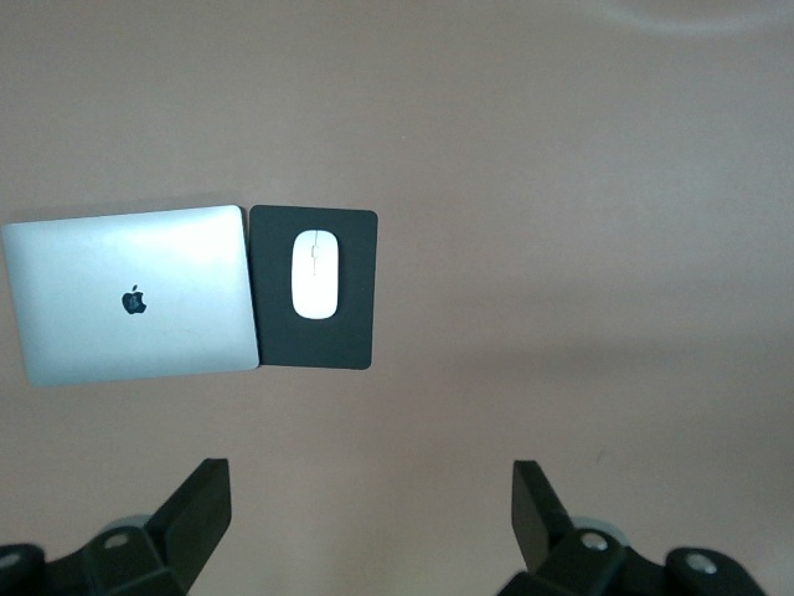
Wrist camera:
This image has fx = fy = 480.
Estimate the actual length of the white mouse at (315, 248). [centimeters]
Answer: approx. 11.3 centimeters
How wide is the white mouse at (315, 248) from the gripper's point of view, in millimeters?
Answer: approx. 58 millimeters
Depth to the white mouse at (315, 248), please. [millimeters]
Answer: approx. 610 millimeters
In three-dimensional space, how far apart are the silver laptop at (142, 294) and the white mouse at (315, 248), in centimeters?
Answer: approx. 23.0 centimeters
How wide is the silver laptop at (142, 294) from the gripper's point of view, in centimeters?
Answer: approx. 20.9 centimeters
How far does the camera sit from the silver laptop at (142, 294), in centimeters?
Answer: approx. 60.9 centimeters
